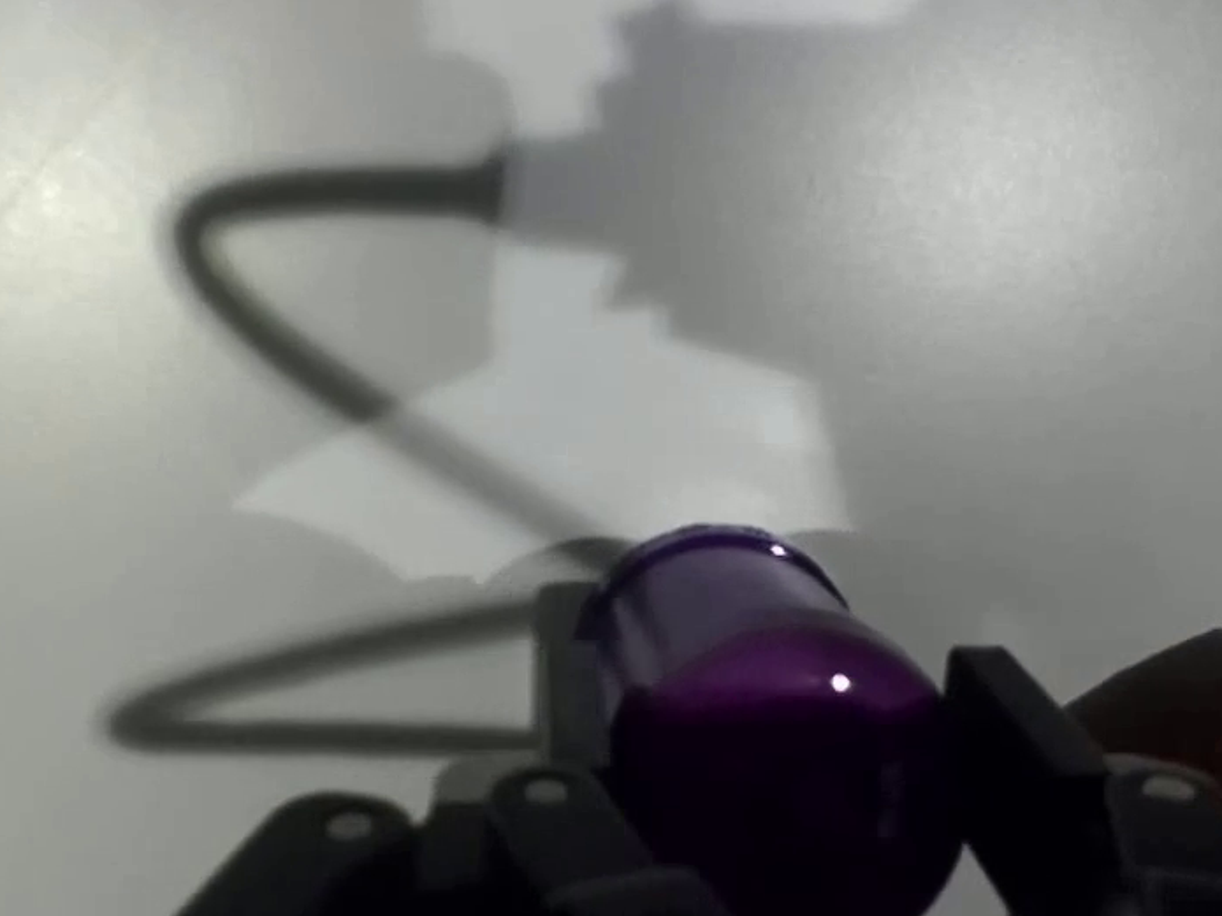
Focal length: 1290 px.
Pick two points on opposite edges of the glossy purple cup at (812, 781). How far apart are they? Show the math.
Real span ≈ 6.4 cm
Edge pixels: (604, 584), (936, 899)
Apparent span = √((936 - 604)² + (899 - 584)²) = 458 px
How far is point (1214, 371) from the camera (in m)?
0.188
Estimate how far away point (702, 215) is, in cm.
18.6
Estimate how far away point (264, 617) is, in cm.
20.1
